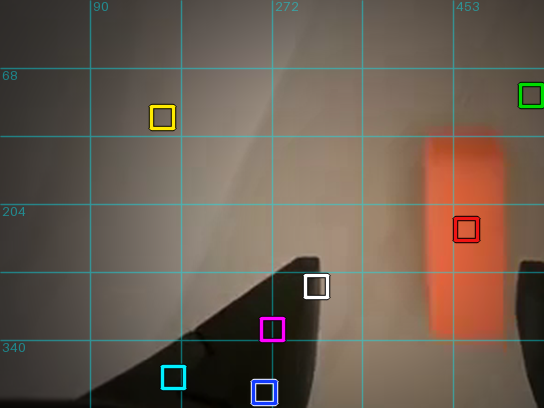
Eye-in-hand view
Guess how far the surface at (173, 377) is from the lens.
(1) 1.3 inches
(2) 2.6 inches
(2) 2.6 inches
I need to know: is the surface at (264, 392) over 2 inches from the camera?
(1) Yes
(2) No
(1) Yes
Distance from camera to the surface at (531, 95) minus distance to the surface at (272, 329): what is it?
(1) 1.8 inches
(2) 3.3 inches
(2) 3.3 inches
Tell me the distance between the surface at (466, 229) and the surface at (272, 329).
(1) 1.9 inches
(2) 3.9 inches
(2) 3.9 inches
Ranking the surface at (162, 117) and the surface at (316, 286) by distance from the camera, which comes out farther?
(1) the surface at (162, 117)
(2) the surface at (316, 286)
(1) the surface at (162, 117)
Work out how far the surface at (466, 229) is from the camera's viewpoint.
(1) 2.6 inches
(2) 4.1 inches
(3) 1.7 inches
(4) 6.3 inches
(4) 6.3 inches
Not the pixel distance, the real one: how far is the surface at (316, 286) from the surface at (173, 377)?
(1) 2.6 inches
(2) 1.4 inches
(2) 1.4 inches
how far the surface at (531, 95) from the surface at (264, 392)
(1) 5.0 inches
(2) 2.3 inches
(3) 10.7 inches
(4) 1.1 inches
(1) 5.0 inches
